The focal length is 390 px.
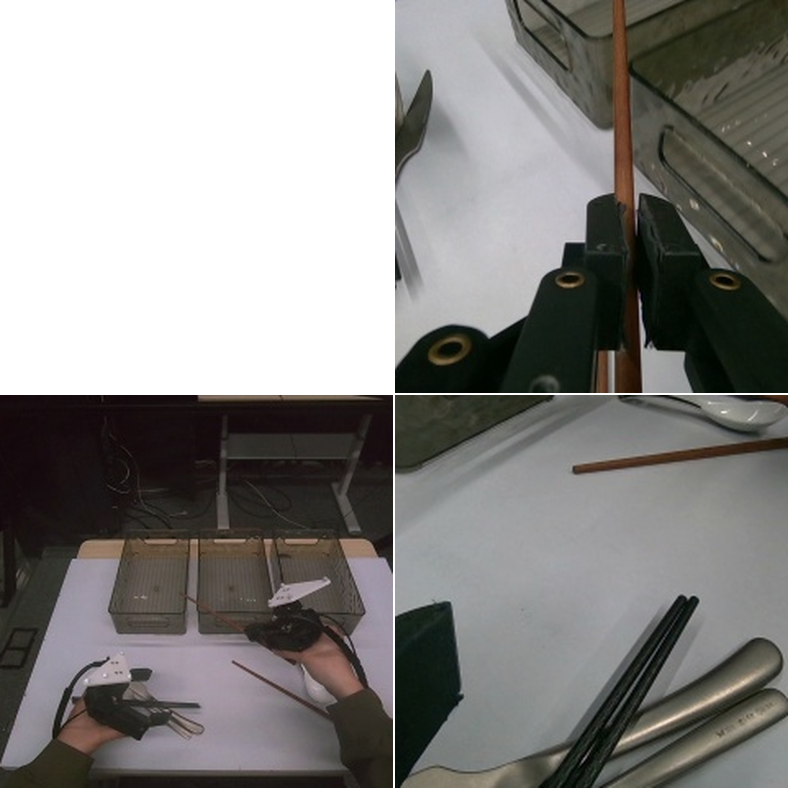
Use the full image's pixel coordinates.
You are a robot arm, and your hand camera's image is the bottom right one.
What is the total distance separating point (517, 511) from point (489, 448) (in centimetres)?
6.2

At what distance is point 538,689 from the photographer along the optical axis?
0.147 meters

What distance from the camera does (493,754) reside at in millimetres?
130

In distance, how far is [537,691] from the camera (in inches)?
5.77

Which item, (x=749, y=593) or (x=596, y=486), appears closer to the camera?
(x=749, y=593)

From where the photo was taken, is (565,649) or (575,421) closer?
(565,649)

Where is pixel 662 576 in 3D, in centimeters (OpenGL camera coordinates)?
(3.5, 0.7, -19.4)

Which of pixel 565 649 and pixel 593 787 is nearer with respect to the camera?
pixel 593 787

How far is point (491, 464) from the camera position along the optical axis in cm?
23.5

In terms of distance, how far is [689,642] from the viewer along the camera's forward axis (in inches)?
6.68

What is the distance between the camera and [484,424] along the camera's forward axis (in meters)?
0.250

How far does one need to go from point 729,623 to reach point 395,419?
7.50 inches

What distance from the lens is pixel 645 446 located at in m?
0.276

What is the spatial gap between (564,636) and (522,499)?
0.092 meters

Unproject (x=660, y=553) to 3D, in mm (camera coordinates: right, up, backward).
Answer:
(36, 20, -205)

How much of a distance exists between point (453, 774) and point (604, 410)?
27.3 cm

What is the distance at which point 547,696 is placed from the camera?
0.478 ft
